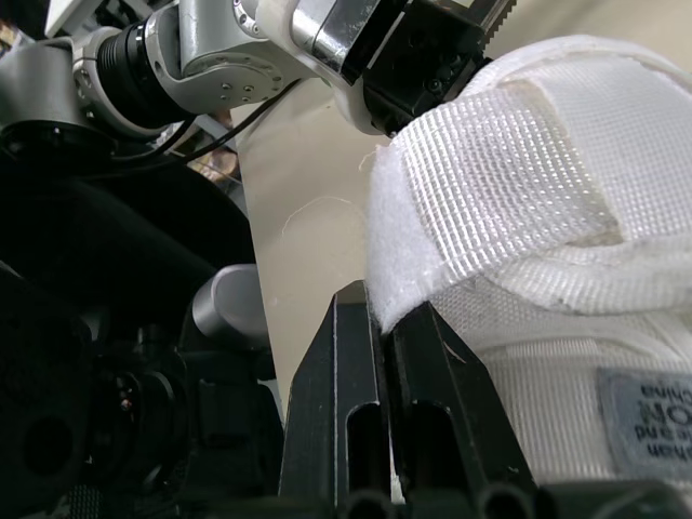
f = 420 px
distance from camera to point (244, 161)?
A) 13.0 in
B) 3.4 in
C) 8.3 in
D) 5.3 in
A
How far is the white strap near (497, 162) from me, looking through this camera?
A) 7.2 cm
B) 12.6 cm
A
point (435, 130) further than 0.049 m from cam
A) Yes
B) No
A
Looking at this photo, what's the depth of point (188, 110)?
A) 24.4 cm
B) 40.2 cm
A
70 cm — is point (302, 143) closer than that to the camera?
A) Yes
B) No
A
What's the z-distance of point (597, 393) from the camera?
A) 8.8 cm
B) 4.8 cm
A
